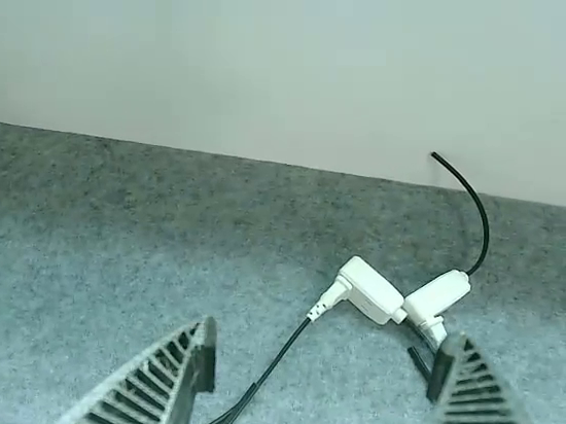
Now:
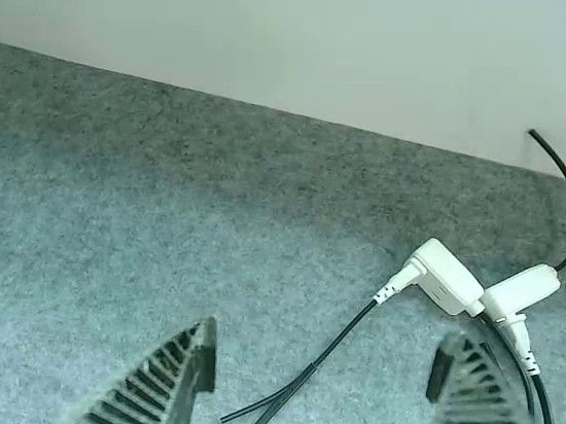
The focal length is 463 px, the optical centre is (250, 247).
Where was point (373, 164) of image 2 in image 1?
[301, 195]
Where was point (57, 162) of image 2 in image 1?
[6, 218]
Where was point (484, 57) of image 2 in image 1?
[378, 94]
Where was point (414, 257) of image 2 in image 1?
[340, 275]
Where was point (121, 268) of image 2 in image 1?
[72, 312]
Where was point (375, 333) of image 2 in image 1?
[312, 349]
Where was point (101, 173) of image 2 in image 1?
[49, 225]
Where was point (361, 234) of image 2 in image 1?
[294, 259]
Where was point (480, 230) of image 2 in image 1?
[400, 245]
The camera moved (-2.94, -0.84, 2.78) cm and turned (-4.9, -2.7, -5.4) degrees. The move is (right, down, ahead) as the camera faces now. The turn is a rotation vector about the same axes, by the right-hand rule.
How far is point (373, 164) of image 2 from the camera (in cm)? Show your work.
Match in image 1: (301, 195)
Lens distortion: small
Corrected for the turn = (301, 195) rotated by (4.9, 2.7, 5.4) degrees = (331, 160)
Parallax in x = 331 - 373 = -42 px
Pixels from centre = 331 - 250 = 81 px
Depth = (focal length * move right - pixels from centre * move ahead) / parallax = (463 * (-2.94) - 81 * 2.78) / (-42) = (-1361.22 - 225.18) / (-42) = -1586.4 / (-42) = 37.8 cm
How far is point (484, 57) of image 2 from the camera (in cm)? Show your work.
Match in image 1: (378, 94)
Lens distortion: small
Corrected for the turn = (378, 94) rotated by (4.9, 2.7, 5.4) degrees = (423, 61)
Parallax in x = 423 - 484 = -61 px
Pixels from centre = 423 - 250 = 173 px
Depth = (focal length * move right - pixels from centre * move ahead) / parallax = (463 * (-2.94) - 173 * 2.78) / (-61) = (-1361.22 - 480.94) / (-61) = -1842.16 / (-61) = 30.2 cm
